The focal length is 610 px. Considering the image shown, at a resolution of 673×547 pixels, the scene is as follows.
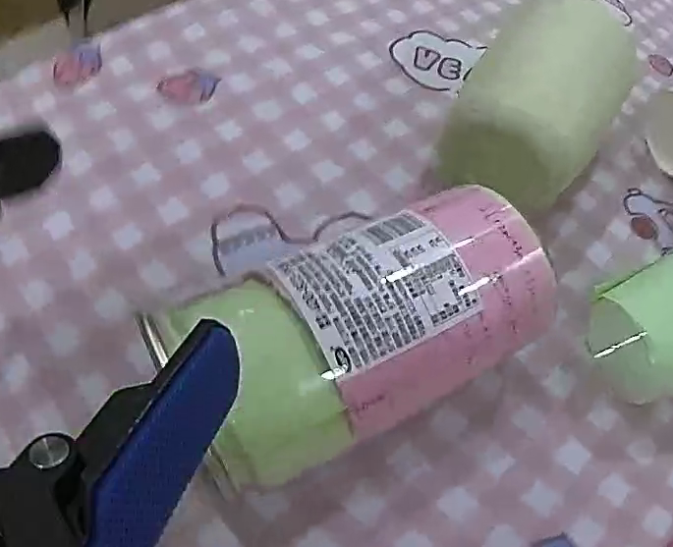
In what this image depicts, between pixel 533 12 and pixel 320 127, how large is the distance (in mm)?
125

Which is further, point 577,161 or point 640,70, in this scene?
point 640,70

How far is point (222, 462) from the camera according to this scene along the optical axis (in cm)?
17.5

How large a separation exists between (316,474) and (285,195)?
12.6cm

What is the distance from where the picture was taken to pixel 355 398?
0.583ft

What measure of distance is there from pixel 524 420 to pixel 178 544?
0.144 m

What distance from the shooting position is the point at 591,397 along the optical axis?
245 mm

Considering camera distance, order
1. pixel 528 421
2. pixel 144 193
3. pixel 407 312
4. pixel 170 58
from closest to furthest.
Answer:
1. pixel 407 312
2. pixel 528 421
3. pixel 144 193
4. pixel 170 58

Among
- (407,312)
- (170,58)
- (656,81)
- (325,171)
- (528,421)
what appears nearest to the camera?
(407,312)

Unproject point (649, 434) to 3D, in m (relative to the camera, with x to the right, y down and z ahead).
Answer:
(0.132, 0.077, 0.237)

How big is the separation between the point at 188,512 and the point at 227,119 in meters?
0.186

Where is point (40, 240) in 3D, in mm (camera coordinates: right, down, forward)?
(-132, -9, 247)

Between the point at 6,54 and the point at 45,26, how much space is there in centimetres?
13.3

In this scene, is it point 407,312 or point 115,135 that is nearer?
point 407,312

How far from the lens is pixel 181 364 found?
10.4 cm

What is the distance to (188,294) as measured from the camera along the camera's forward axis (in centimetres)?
24.7

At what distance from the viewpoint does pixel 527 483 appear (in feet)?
0.732

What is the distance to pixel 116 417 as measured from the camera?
0.092 m

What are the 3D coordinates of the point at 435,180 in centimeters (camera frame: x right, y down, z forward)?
(4.9, -4.6, 29.6)

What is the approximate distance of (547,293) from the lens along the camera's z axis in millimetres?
201

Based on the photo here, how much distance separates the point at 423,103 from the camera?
1.057 feet

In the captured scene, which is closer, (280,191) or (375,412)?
(375,412)

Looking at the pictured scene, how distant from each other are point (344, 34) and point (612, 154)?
0.177m
